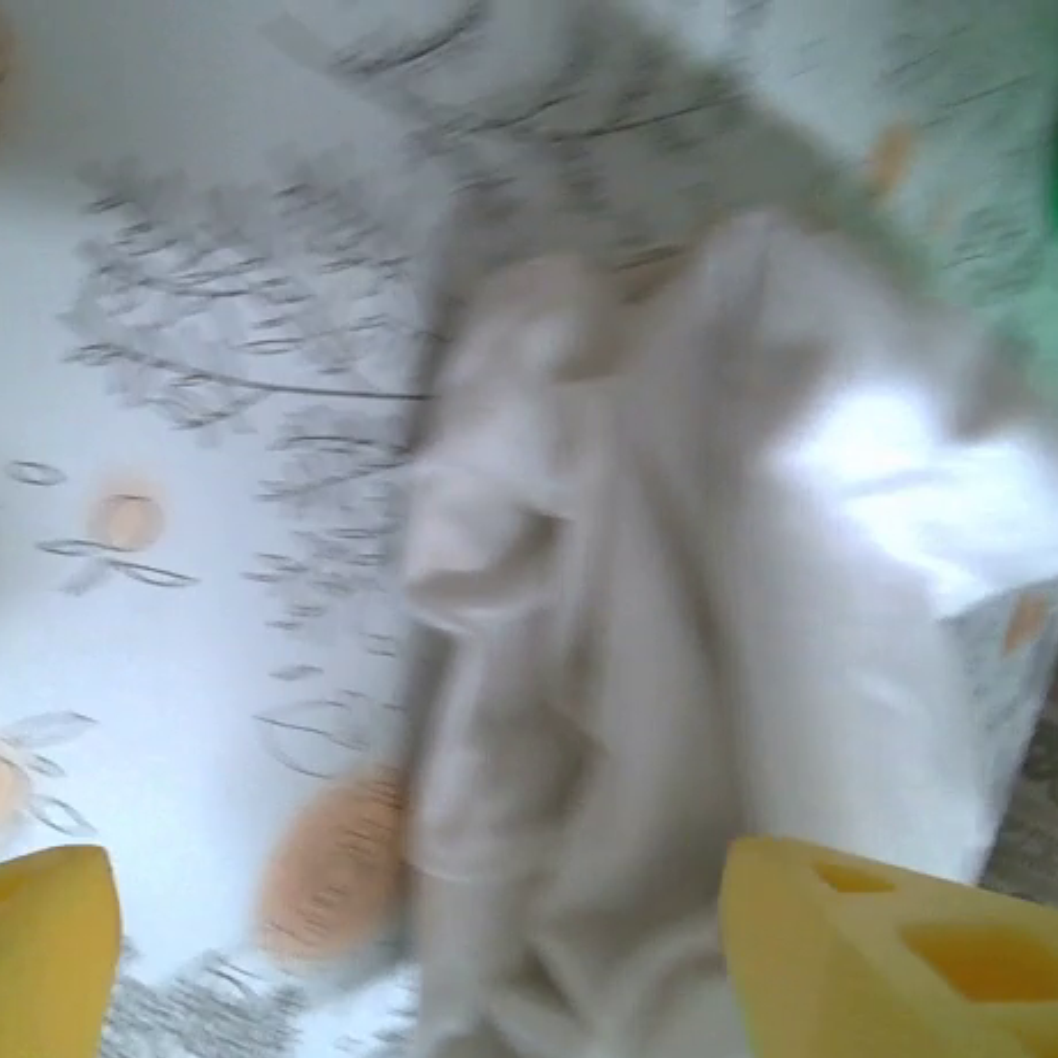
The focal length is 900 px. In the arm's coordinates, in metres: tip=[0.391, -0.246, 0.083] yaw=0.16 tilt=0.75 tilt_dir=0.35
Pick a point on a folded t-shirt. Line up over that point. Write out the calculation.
Folded t-shirt: at (672, 642)
Where the gripper would land: (155, 694)
Gap right in the image: about 0.078 m
Gap up in the image: about -0.002 m
Image right, in the arm's axes = (cos(yaw), sin(yaw)) = (cos(0.16), sin(0.16)) = (0.987, 0.159)
Image up, in the arm's axes = (-sin(yaw), cos(yaw)) = (-0.159, 0.987)
Move = gap right * image right + gap up * image up = 0.078 * (0.987, 0.159) + (-0.002) * (-0.159, 0.987) = (0.077, 0.010) m
New position = tip + move = (0.391, -0.246) + (0.077, 0.010) = (0.468, -0.236) m
Distance to move = sqrt(0.077^2 + 0.010^2) = 0.078 m
Already lined up (within 0.02 m)? 0.078 >= 0.02, so no
